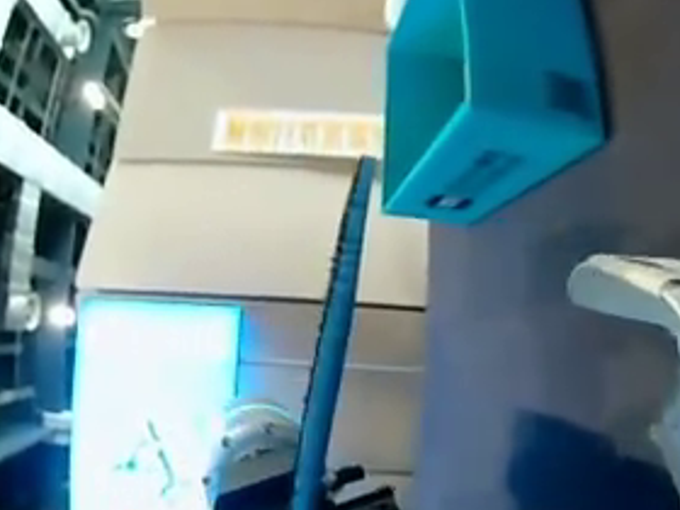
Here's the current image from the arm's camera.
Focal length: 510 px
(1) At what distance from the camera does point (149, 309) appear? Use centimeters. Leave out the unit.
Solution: 183.0
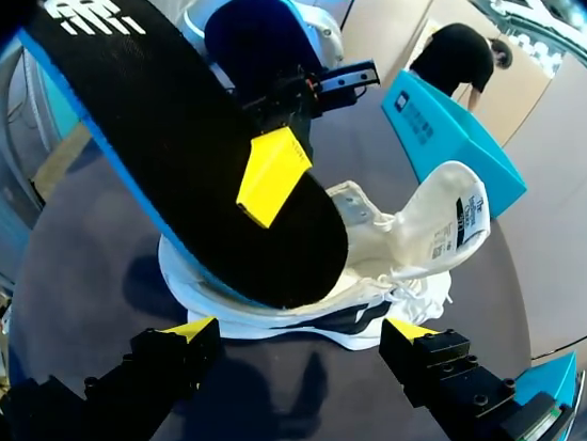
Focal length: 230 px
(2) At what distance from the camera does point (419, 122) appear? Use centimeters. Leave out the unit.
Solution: 39.8
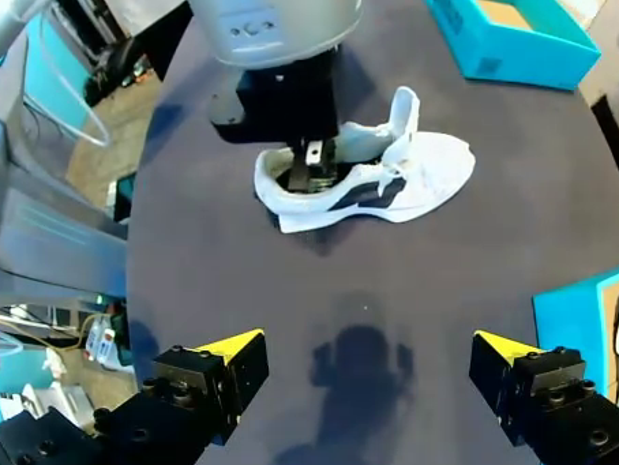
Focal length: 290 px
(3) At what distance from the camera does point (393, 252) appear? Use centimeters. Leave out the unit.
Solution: 36.7
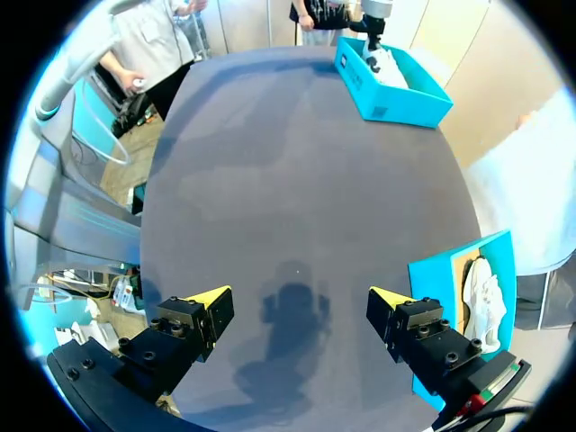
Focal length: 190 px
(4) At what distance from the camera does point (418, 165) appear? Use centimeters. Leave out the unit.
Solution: 44.2
